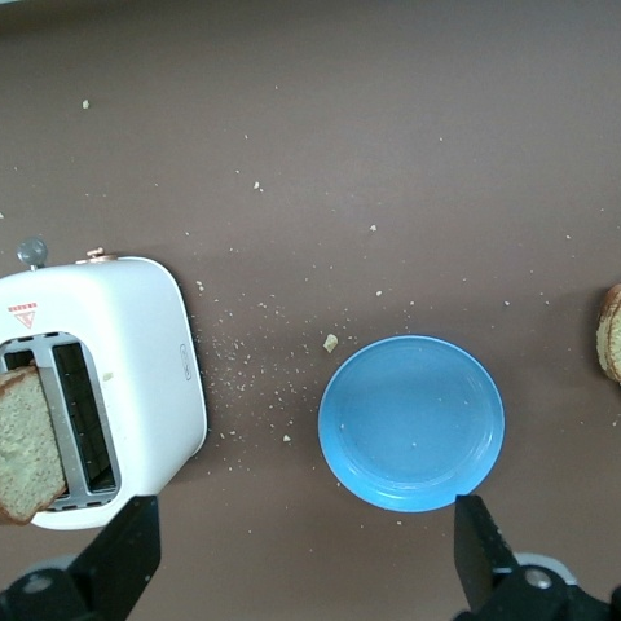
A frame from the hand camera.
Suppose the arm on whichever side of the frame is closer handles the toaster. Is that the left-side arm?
Yes
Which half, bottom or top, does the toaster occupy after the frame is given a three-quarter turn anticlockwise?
Top
